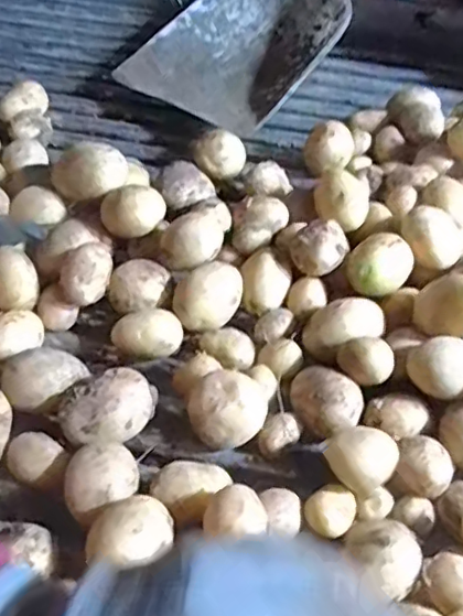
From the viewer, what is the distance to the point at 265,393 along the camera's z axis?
0.444 metres

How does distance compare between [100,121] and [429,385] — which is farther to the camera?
[100,121]

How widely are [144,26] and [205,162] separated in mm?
305

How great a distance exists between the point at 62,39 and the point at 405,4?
41.6cm

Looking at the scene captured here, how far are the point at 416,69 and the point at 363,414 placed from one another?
50.2 cm

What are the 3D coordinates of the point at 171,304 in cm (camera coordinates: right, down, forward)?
(-4.7, -0.2, 49.5)

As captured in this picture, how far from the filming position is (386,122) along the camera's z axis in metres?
0.644

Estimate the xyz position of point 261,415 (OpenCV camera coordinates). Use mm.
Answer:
(21, 74, 431)

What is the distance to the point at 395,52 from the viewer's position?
2.555 feet

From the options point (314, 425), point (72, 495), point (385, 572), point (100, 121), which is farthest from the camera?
point (100, 121)

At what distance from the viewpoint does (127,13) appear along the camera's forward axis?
822 millimetres

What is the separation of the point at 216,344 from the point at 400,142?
294 mm

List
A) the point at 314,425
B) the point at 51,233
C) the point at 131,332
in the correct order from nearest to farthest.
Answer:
1. the point at 314,425
2. the point at 131,332
3. the point at 51,233

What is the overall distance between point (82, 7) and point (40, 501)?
679 mm

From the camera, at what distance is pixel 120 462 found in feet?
1.305

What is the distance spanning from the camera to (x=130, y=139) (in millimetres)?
670

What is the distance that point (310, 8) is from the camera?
0.733m

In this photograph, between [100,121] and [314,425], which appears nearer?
[314,425]

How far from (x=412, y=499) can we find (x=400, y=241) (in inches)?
7.72

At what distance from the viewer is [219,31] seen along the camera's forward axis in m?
0.748

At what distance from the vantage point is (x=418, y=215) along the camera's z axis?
508 millimetres

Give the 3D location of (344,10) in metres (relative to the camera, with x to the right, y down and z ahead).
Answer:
(0.121, -0.317, 0.687)

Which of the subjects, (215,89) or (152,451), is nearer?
(152,451)
